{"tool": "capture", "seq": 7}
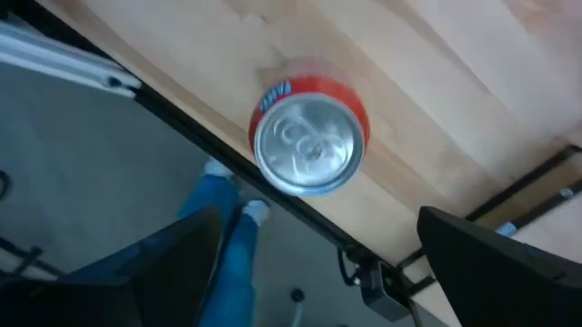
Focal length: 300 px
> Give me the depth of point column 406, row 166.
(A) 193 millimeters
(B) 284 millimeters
B
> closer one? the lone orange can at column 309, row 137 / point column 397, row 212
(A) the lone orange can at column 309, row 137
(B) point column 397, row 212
A
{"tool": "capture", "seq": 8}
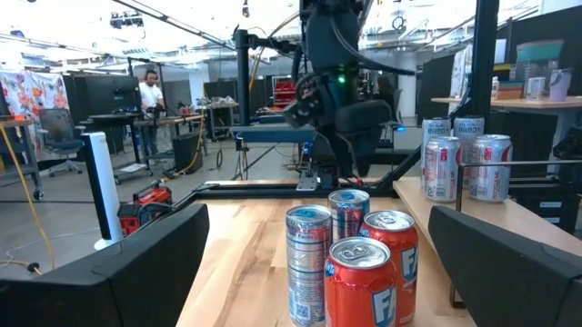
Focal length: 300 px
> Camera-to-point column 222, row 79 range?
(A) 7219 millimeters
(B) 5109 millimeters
B
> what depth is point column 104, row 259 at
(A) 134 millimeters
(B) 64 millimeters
B
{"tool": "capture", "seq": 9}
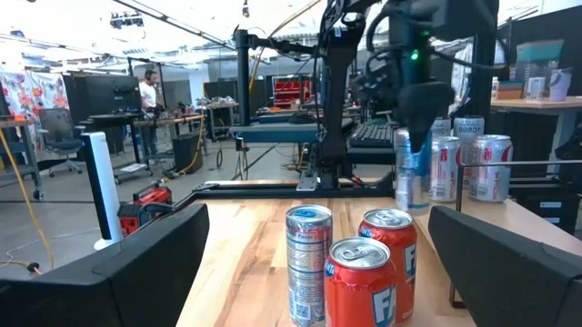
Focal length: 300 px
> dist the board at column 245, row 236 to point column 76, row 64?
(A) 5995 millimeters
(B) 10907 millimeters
A
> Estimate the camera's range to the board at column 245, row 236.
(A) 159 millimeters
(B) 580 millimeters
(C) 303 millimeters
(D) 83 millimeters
B
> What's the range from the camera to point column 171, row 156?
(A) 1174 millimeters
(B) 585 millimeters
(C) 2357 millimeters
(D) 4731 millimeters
D
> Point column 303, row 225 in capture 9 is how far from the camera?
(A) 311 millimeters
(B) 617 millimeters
A
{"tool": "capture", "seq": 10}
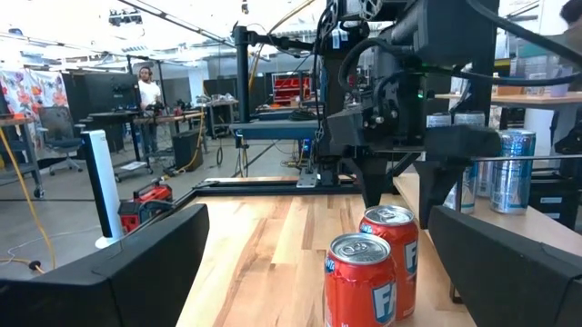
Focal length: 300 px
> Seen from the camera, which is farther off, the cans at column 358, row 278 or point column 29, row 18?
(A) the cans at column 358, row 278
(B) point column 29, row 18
B
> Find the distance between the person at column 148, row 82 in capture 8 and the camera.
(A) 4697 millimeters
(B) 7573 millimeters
A
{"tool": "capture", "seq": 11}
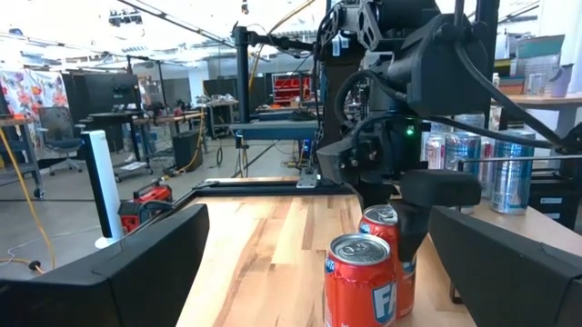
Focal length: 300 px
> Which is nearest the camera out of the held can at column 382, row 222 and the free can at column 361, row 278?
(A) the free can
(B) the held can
A
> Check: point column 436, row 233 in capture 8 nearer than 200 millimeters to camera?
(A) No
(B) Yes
B
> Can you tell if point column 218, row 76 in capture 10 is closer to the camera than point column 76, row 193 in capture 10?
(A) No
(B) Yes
A
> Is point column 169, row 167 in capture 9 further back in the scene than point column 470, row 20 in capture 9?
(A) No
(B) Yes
B
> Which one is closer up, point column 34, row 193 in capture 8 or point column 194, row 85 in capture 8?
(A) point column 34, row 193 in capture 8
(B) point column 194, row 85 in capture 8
A
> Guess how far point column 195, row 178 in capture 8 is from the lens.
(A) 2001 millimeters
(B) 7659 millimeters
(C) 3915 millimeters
C
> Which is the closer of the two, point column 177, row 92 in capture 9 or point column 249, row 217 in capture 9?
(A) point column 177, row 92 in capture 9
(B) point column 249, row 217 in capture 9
B
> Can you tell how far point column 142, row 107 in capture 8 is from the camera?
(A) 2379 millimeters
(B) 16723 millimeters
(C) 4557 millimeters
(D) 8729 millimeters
C
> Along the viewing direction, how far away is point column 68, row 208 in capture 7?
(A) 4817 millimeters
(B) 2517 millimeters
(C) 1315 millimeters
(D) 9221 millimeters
C
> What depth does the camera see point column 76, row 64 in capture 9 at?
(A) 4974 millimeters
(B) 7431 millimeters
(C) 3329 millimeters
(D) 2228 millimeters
A
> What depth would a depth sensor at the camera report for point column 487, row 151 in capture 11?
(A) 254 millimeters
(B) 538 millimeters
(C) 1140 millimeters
B
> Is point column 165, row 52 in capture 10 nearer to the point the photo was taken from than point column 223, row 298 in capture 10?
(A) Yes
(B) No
B
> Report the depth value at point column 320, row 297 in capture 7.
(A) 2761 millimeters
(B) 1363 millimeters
B
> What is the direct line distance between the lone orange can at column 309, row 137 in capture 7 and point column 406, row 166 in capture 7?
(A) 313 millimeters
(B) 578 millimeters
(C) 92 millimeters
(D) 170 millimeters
D
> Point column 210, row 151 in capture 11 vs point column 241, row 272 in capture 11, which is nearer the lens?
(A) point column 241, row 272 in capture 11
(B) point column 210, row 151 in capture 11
A
